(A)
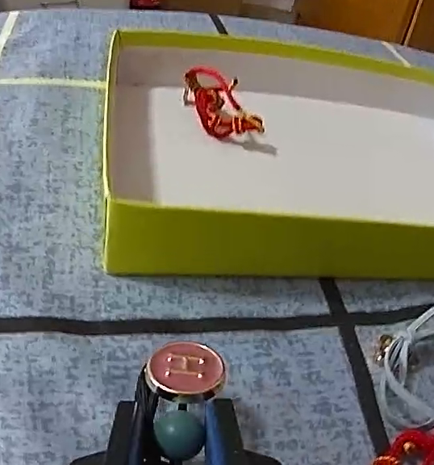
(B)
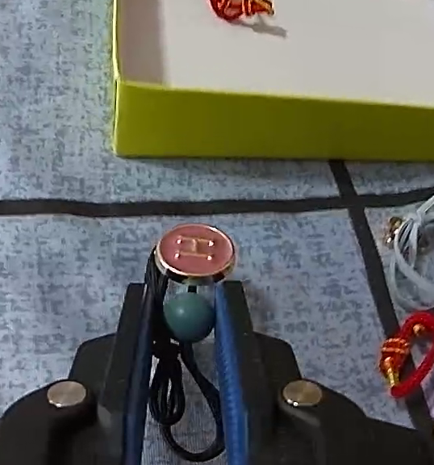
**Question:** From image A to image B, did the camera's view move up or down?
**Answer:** Down.

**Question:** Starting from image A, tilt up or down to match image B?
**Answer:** Down.

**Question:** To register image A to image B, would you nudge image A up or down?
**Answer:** Up.

